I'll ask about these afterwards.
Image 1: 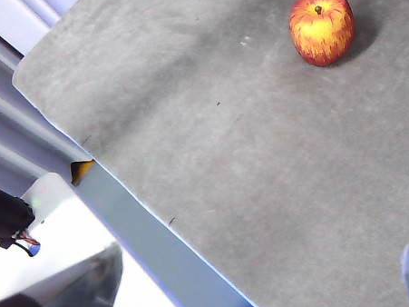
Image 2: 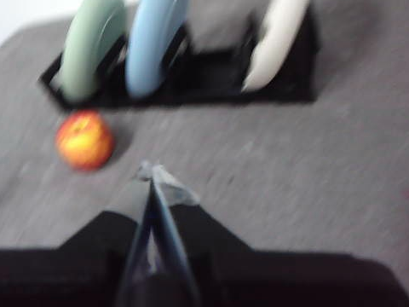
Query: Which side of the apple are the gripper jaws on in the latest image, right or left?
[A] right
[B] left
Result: [A]
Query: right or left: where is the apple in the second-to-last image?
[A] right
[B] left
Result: [A]
